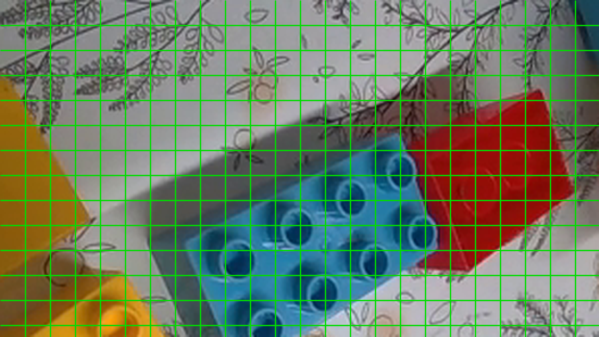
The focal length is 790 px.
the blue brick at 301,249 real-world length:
66mm.
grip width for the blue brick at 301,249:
31mm.
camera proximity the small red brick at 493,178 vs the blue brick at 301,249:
The blue brick.
